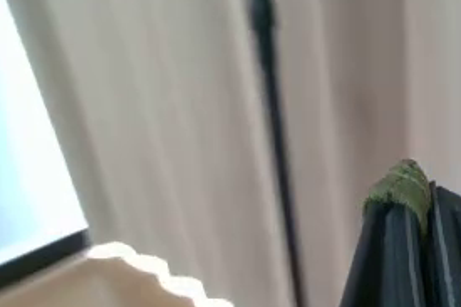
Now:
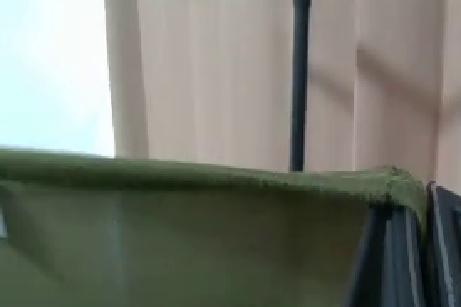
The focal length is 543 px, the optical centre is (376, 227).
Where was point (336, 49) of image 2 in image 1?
out of view
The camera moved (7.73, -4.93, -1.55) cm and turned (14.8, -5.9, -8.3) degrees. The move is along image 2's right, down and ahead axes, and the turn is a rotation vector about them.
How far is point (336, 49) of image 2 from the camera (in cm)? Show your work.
Same point in image 1: out of view, so can't triangulate
Estimated depth ≈ 82.7 cm
